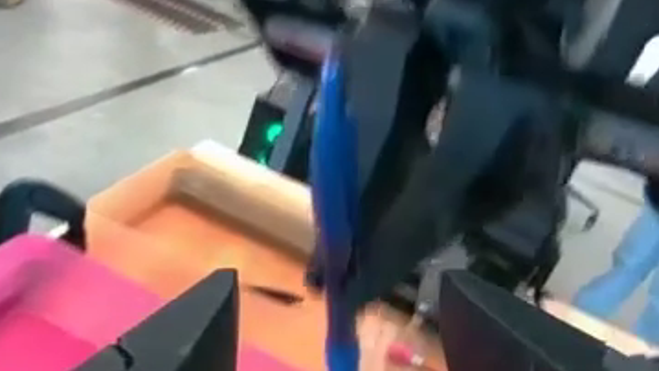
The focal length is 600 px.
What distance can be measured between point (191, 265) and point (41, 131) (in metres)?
2.348

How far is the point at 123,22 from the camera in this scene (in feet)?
14.017

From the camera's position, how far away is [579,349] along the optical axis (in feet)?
0.246

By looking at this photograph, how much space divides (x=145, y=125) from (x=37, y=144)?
605 mm

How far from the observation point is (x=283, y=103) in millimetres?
2143

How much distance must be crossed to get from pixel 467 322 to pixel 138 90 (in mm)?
3412

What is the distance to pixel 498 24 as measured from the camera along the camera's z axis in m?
0.189

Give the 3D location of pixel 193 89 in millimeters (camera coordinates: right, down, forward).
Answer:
(-830, -585, 3590)

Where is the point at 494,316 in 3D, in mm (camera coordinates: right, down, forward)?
(23, 19, 85)

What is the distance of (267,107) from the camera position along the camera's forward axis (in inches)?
85.98

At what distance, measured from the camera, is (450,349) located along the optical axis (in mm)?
100

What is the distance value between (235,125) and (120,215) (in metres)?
2.794

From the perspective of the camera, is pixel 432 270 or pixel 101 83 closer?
pixel 432 270

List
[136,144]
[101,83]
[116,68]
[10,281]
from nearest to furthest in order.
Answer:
1. [10,281]
2. [136,144]
3. [101,83]
4. [116,68]

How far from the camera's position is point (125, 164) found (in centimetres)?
251.0

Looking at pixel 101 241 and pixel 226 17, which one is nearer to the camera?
pixel 101 241

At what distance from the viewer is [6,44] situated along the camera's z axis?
10.502 feet

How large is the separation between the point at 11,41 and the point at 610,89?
371.6 cm

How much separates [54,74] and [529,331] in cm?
340.6

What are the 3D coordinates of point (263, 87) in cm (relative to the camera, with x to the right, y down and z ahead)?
(-45.6, -66.8, 405.6)

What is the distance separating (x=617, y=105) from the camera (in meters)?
0.183

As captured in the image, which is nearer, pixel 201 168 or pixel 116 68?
pixel 201 168

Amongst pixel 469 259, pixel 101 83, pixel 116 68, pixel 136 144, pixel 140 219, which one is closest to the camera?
pixel 140 219
